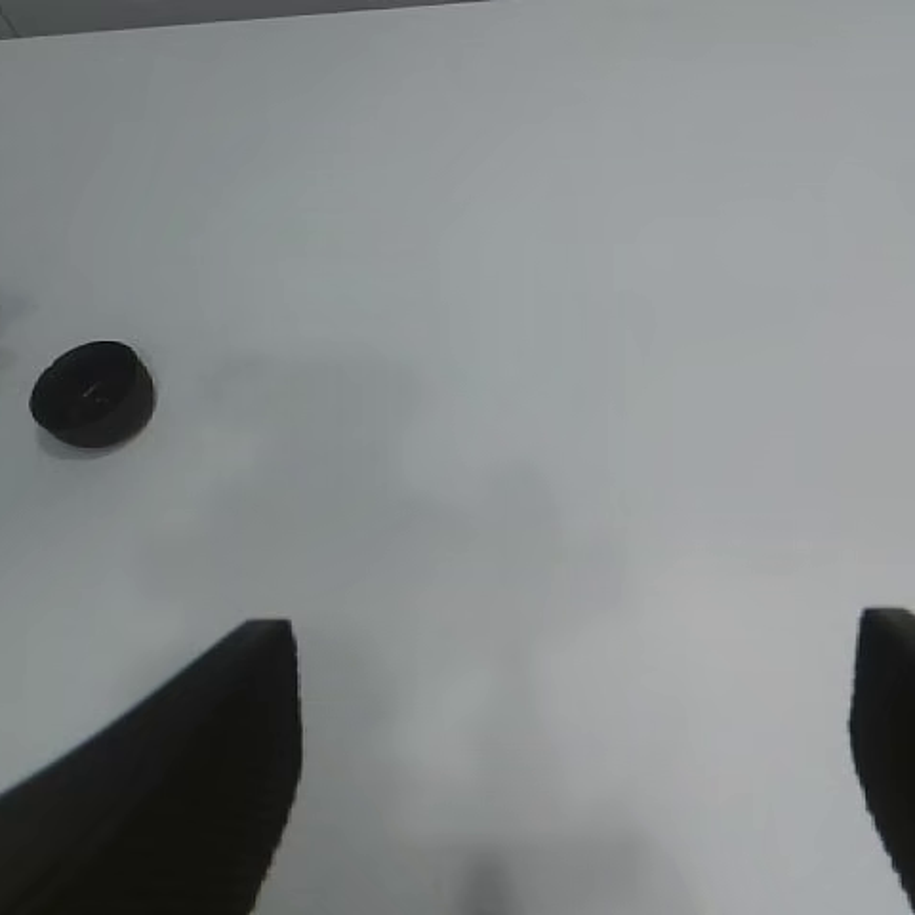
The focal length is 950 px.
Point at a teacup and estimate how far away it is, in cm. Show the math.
Pixel: (92, 395)
Edge pixels: (69, 350), (116, 444)
Size in pixels = sqrt((116 - 69)^2 + (444 - 350)^2) = 105 px
Actual size ≈ 5.0 cm
Depth = focal length * actual size / size in pixels = 950 * 5.0 / 105 = 45.2 cm
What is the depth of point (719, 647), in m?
0.354
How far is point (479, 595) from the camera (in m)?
0.373
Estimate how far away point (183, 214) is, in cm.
50.7
